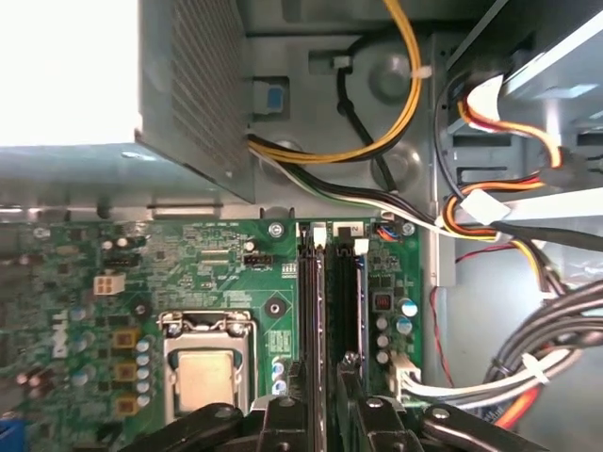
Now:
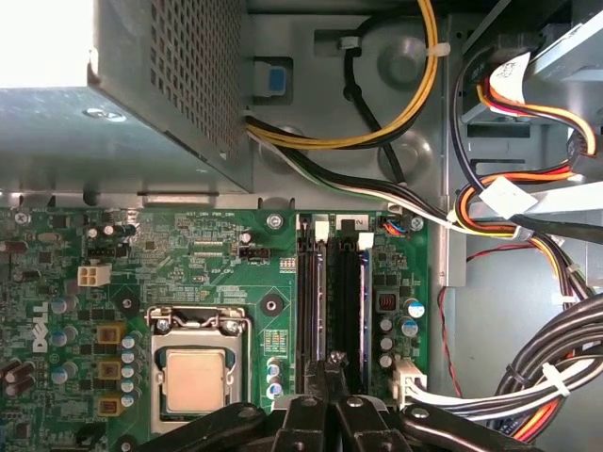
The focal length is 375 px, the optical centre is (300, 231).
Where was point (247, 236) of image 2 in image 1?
[250, 245]
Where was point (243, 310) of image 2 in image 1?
[249, 313]
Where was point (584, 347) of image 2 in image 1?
[560, 339]
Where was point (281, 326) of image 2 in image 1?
[284, 327]
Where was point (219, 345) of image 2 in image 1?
[227, 346]
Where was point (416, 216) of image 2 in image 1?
[407, 221]
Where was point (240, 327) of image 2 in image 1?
[246, 329]
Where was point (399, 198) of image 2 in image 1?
[391, 205]
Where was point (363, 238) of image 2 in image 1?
[358, 244]
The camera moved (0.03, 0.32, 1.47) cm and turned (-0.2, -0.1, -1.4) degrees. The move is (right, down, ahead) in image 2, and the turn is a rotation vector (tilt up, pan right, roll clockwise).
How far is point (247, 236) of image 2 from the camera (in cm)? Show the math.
Same point in image 1: (250, 245)
Lens distortion: small
With the camera's turn undone = (250, 245) rotated by (0.2, 0.1, 1.4) degrees = (250, 242)
Shift in y = 242 - 236 = 6 px, too small to triangulate
Estimated depth ~ 18.1 cm
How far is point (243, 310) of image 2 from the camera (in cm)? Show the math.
Same point in image 1: (249, 313)
Lens distortion: small
With the camera's turn undone = (249, 313) rotated by (0.2, 0.1, 1.4) degrees = (248, 310)
Shift in x = 248 - 243 = 5 px, too small to triangulate
Estimated depth ~ 19.1 cm
